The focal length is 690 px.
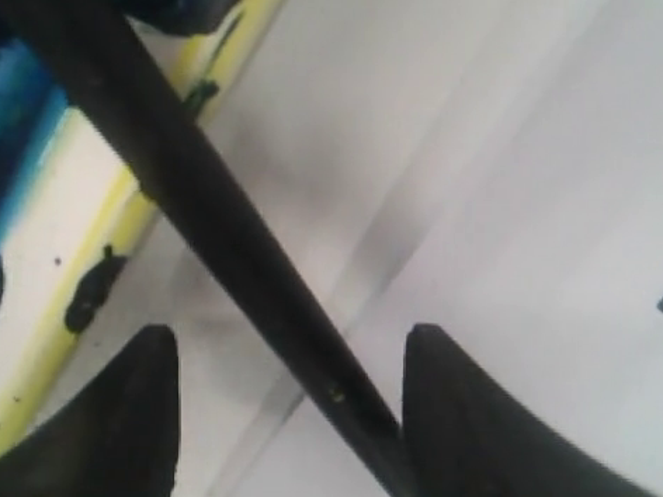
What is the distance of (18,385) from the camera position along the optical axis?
122mm

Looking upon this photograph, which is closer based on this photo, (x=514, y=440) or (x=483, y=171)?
(x=514, y=440)

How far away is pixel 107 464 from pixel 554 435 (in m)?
0.06

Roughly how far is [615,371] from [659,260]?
36mm

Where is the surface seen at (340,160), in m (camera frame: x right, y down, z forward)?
(0.002, -0.016, 0.128)

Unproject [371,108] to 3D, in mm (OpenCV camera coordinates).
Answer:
(7, -25, 125)

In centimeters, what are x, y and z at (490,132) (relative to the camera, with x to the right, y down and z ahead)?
(3.2, -2.3, 13.8)

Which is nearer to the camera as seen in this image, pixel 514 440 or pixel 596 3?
pixel 514 440

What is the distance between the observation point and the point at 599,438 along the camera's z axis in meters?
0.21

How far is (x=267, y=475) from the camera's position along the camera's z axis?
0.17m

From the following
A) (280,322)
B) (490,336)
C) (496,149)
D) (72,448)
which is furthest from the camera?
(490,336)

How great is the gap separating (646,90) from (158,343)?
0.11 meters

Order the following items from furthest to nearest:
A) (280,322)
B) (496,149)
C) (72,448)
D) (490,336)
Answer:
(490,336)
(496,149)
(280,322)
(72,448)

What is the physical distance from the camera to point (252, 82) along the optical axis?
0.11 meters

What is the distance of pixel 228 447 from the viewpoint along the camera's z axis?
15.7 centimetres

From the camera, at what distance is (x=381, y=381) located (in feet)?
0.54

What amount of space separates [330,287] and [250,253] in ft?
0.13

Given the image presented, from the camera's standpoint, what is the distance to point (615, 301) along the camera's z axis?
0.18 metres

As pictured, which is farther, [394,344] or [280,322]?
[394,344]

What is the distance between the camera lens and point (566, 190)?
0.15 metres

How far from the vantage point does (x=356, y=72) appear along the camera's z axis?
4.70 inches

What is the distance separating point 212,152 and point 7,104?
0.03m

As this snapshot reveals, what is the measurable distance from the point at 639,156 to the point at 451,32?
0.201ft
